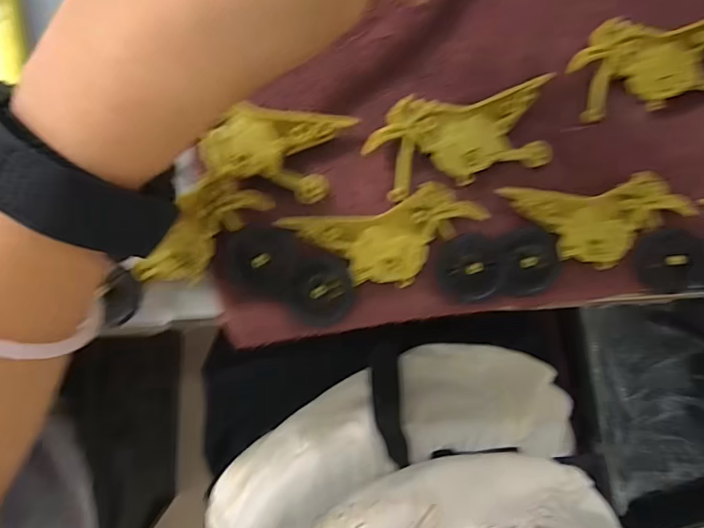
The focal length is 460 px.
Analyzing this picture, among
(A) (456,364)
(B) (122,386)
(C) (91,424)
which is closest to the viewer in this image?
(A) (456,364)

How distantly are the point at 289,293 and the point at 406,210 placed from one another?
7.6 cm

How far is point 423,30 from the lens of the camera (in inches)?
9.76

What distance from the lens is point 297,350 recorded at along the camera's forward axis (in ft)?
1.327

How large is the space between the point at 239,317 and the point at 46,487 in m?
0.386

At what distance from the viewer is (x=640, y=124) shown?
0.854ft

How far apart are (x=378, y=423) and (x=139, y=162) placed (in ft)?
0.830

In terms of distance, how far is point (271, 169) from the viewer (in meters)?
0.247

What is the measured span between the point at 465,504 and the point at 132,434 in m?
0.697

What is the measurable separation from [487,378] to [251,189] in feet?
0.845

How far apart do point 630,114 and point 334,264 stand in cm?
19.5

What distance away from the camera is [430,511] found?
26.3 cm

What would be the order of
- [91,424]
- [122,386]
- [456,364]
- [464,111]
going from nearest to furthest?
[464,111] < [456,364] < [91,424] < [122,386]

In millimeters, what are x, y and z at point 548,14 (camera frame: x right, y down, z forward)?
(114, -145, 257)

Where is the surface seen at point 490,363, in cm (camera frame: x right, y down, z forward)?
(12.0, 8.6, 39.0)

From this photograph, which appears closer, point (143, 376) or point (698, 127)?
point (698, 127)

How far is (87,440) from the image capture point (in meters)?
0.687

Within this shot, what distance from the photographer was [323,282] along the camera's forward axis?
0.247m

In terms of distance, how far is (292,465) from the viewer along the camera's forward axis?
0.363 m

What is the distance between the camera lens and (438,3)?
247mm

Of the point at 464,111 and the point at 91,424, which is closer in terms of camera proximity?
the point at 464,111

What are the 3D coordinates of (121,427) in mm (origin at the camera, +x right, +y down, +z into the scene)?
(-376, 267, 787)
